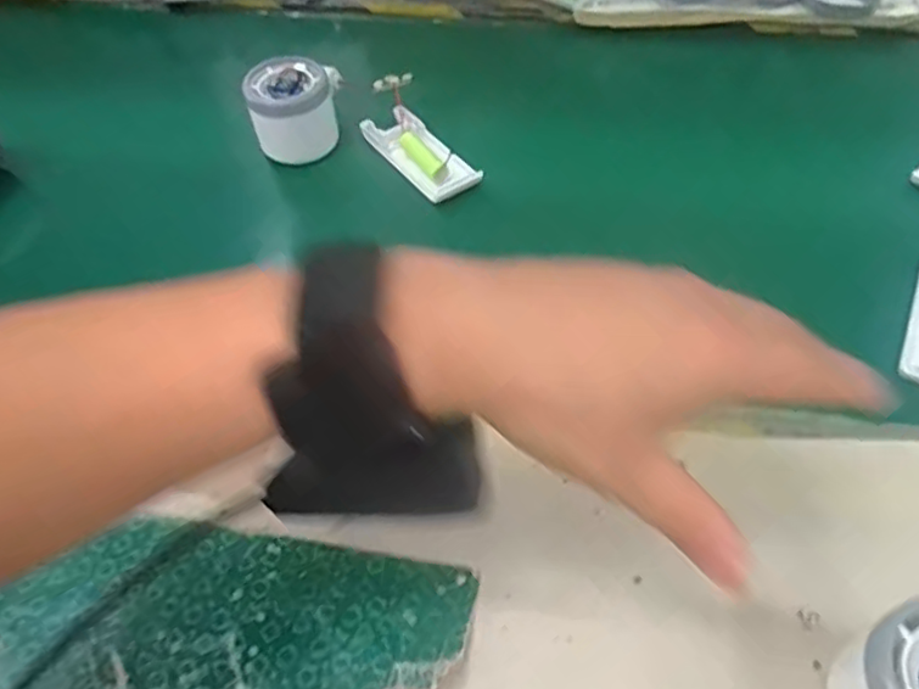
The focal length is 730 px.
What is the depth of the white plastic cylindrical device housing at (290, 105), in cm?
52.6
